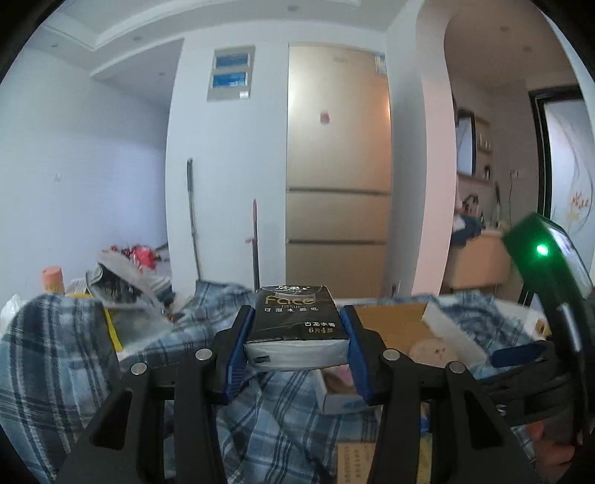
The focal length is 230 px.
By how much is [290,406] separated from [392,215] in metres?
1.61

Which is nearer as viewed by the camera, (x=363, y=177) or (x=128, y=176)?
(x=363, y=177)

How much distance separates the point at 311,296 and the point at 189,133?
175.2 centimetres

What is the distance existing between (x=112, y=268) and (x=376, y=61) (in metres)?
1.40

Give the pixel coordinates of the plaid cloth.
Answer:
[272, 413]

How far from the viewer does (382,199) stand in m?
1.07

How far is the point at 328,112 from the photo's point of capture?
948 mm

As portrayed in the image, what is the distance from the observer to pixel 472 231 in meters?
1.14

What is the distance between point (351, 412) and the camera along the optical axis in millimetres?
203

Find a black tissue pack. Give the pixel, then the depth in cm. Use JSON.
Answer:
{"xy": [298, 322], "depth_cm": 10.6}

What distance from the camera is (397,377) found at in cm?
6.0

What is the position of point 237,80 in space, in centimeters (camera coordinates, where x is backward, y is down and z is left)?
(-130.3, -126.1, 44.3)

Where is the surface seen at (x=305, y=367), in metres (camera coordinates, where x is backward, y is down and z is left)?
(-0.095, 0.053, -0.004)

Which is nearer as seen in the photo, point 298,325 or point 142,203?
point 298,325

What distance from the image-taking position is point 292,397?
0.23 metres

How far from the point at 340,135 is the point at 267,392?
1.06 meters

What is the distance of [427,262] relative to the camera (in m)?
1.25

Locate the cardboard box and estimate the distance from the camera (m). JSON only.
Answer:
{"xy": [391, 320], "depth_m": 0.381}

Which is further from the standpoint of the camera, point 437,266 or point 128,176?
point 128,176

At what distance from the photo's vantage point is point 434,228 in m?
1.19
